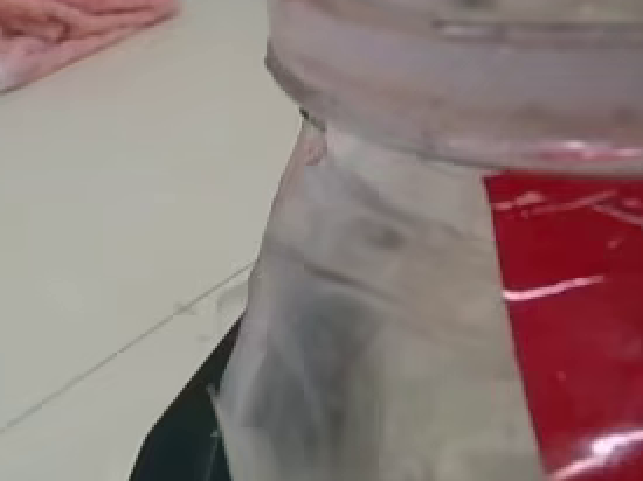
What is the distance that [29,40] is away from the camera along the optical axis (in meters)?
0.604

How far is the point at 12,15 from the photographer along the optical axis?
59.4cm

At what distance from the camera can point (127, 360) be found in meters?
0.355

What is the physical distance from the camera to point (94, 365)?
0.353 metres

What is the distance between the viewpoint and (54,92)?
0.584 meters

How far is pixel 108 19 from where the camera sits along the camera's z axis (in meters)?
0.651

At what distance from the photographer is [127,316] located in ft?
1.242

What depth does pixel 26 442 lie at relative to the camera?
322mm
